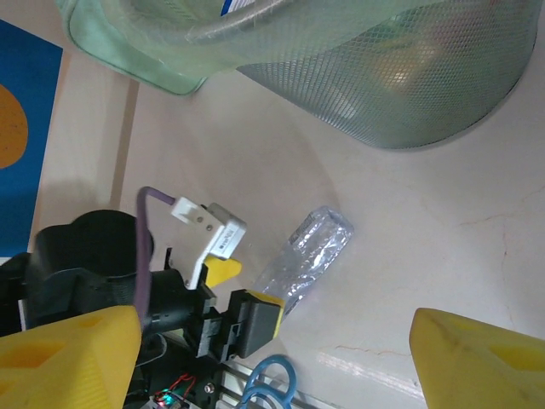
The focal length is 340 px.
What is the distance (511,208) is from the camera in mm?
304

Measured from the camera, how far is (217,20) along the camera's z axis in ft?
0.470

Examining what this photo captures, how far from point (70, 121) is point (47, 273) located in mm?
599

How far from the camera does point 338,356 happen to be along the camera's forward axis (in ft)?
1.245

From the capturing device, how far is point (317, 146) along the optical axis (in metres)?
0.434

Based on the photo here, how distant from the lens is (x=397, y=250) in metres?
0.357

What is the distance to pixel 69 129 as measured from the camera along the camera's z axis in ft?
2.220

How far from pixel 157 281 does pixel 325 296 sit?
20.2 centimetres

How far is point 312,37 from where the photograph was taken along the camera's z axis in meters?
0.148

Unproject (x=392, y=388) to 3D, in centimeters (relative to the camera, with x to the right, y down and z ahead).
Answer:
(12.5, 18.9, 34.2)

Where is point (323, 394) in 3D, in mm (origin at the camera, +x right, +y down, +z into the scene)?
(60, 220, 384)

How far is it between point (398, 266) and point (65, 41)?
2.420 feet

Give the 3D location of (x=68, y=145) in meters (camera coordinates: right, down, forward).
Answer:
(-0.413, -0.121, 0.677)

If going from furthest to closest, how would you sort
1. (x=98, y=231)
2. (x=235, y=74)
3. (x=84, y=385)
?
(x=235, y=74) > (x=98, y=231) > (x=84, y=385)

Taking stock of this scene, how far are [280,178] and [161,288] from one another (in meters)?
0.235

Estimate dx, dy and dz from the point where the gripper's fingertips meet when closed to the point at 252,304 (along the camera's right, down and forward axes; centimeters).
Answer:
(-1.7, 5.3, 19.7)

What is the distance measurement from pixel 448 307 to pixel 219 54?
0.307 m

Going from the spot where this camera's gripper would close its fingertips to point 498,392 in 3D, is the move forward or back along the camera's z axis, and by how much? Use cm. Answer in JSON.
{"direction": "back", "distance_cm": 3.3}

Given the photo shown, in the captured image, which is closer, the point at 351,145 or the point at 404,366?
the point at 404,366

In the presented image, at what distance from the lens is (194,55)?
0.169 metres

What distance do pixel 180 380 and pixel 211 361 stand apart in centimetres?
5.9

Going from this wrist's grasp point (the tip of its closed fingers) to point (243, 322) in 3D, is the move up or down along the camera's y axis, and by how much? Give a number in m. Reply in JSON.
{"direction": "down", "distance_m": 0.070}

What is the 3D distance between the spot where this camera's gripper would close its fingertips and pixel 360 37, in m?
0.153

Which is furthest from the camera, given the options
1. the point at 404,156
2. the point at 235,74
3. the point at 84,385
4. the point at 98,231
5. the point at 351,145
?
the point at 235,74

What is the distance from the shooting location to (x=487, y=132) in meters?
0.323

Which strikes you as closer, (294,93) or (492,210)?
(294,93)

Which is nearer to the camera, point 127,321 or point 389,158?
point 127,321
